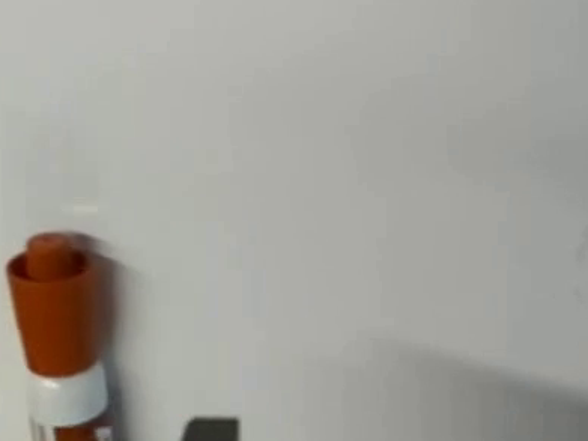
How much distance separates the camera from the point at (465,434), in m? 0.225 meters
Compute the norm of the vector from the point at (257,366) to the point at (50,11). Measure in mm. 82 millimeters
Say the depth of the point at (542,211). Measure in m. 0.202 meters
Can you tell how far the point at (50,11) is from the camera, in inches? 8.4 inches
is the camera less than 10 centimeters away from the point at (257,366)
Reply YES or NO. NO
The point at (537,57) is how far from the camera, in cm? 19.2 centimeters
